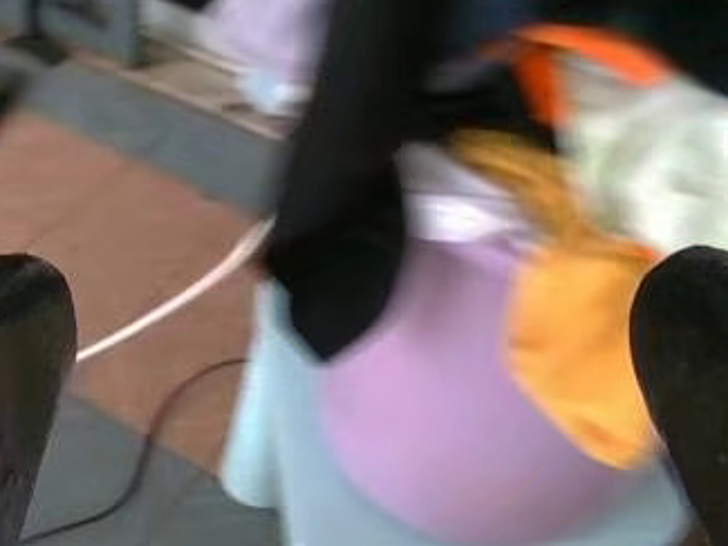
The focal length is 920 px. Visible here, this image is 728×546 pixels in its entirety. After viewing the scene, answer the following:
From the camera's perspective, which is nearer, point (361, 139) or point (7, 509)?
point (7, 509)

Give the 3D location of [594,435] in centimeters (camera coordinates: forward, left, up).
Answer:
(37.6, -9.3, -6.6)

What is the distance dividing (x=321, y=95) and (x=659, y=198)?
13.5 cm

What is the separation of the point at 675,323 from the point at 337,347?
1.081ft

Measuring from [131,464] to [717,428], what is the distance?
3.036 feet

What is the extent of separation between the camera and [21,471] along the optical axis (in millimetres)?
87

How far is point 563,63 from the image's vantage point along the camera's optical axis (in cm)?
39.4

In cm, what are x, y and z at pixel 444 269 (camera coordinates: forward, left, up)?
(45.0, -3.9, 0.2)

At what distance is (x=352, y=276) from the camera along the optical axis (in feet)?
1.305

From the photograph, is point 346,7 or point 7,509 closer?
point 7,509

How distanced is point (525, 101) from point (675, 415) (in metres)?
0.334

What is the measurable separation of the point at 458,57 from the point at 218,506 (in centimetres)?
67.4

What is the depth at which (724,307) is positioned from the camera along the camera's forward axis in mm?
87

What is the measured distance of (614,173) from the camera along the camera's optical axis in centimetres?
35.8

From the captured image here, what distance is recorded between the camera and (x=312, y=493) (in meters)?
0.670

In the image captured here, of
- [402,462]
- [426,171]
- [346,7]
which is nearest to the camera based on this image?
[346,7]

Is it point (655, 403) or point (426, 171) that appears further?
point (426, 171)

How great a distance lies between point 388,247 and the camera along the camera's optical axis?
402 millimetres

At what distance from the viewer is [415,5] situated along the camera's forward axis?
35.4 cm

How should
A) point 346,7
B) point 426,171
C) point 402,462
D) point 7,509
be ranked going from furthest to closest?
point 402,462 > point 426,171 > point 346,7 > point 7,509

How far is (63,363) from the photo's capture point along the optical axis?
3.93 inches

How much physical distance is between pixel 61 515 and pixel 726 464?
91.5 centimetres

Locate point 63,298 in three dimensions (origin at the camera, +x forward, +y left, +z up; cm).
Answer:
(9.8, 3.3, -0.3)
